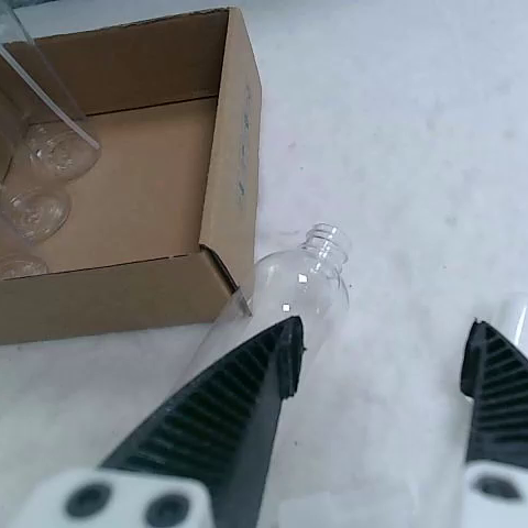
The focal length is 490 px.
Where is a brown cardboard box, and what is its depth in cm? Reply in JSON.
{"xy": [123, 272], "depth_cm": 17.4}
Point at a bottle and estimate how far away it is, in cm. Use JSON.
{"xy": [297, 281], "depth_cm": 22.0}
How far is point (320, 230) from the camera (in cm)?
23.6
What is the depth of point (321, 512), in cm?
17.2
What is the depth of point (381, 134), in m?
0.264
